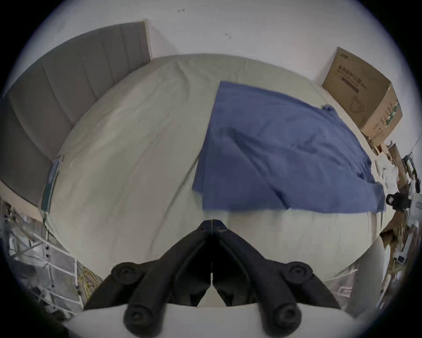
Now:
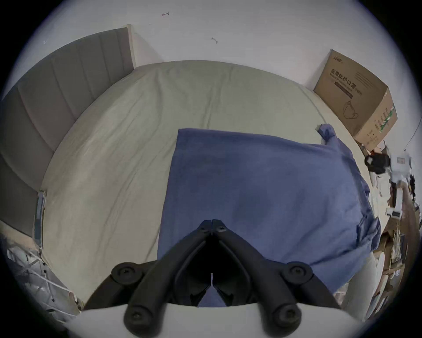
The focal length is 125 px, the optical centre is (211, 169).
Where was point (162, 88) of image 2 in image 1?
[185, 73]
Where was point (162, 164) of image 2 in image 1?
[194, 125]
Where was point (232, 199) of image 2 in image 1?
[258, 153]
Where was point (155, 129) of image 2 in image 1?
[184, 101]
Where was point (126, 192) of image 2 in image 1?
[158, 146]
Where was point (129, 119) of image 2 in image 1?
[157, 94]
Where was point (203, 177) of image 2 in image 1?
[232, 135]
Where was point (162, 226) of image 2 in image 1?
[195, 172]
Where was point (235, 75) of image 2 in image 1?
[250, 67]
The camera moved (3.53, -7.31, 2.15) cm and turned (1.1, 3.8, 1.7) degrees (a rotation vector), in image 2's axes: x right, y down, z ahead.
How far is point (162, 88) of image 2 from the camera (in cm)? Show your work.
Match in image 1: (185, 73)
Lens distortion: too large to triangulate
Depth ≈ 36.5 cm
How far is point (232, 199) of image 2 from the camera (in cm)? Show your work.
Match in image 1: (258, 153)
Lens distortion: small
With the camera's turn undone = (258, 153) rotated by (-1.1, -3.8, -1.7) degrees = (248, 155)
Parallax in y = 155 - 199 = -44 px
Pixels from centre = 155 - 169 = -14 px
Depth = (focal length * move down - pixels from centre * move ahead) / parallax = (125 * (-7.31) - (-14) * 2.15) / (-44) = (-913.75 - (-30.1)) / (-44) = -883.65 / (-44) = 20.1 cm
